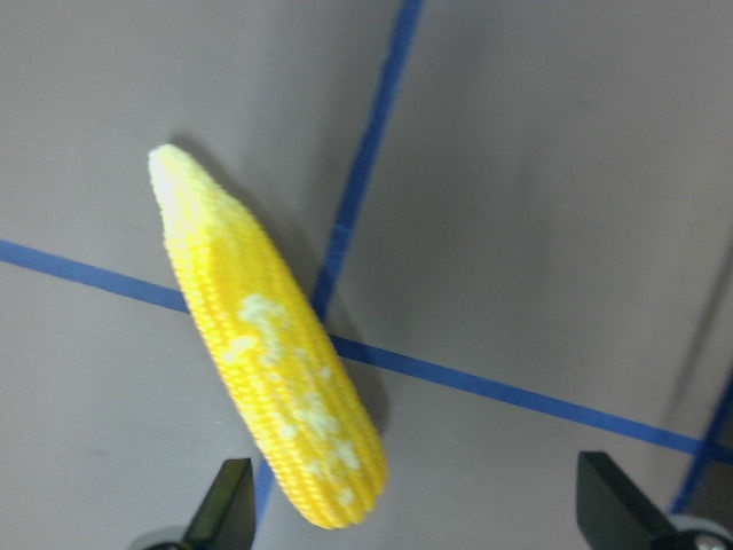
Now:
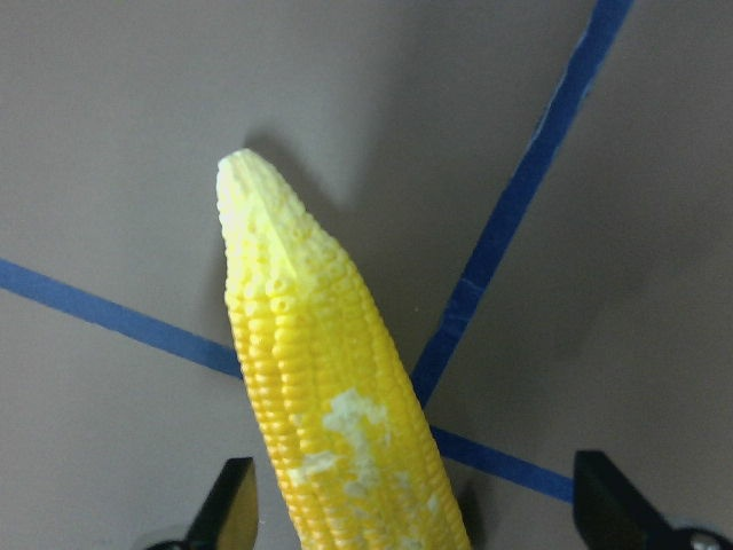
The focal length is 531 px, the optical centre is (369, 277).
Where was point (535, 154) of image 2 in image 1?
[371, 132]
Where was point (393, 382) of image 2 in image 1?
[286, 289]
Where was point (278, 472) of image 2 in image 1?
[216, 360]
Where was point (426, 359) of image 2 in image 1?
[319, 285]
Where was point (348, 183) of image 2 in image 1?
[246, 164]
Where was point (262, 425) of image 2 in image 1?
[201, 328]
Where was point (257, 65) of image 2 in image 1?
[172, 89]
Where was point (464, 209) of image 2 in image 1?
[329, 174]
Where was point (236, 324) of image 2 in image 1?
[174, 260]
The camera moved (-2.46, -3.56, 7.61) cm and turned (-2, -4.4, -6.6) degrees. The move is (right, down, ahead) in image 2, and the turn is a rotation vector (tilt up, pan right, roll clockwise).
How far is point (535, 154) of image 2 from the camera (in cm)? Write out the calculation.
Same point in image 1: (371, 132)
Lens distortion: small
With the camera's turn undone = (371, 132) rotated by (2, 4.4, 6.6) degrees = (430, 115)
Shift in x = 430 − 535 = -105 px
Pixels from centre = 430 − 369 = 61 px
Depth = (focal length × move right − pixels from centre × move ahead) ÷ shift = (531 × (-2.46) − 61 × 7.61) ÷ (-105) = (-1306.26 − 464.21) ÷ (-105) = -1770.47 ÷ (-105) = 16.9 cm
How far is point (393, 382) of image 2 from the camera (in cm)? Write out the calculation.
Same point in image 1: (286, 289)
Lens distortion: small
With the camera's turn undone = (286, 289) rotated by (2, 4.4, 6.6) degrees = (328, 263)
Shift in y = 263 − 382 = -119 px
Pixels from centre = 263 − 277 = -14 px
Depth = (focal length × move down − pixels from centre × move ahead) ÷ shift = (531 × (-3.56) − (-14) × 7.61) ÷ (-119) = (-1890.36 − (-106.54)) ÷ (-119) = -1783.82 ÷ (-119) = 15.0 cm
